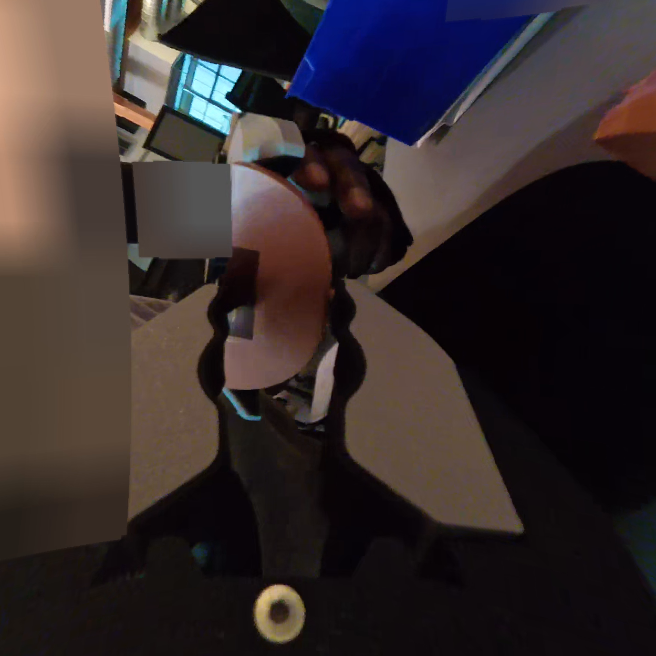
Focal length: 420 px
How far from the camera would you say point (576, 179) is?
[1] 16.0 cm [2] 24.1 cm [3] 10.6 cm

[1]

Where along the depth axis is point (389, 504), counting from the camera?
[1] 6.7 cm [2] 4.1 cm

[1]

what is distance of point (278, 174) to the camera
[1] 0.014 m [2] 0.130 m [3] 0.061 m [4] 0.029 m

[2]

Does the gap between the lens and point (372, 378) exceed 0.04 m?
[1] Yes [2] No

[1]

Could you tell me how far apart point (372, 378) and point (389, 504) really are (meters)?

0.029 m

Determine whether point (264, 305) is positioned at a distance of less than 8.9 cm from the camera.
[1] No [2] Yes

[1]

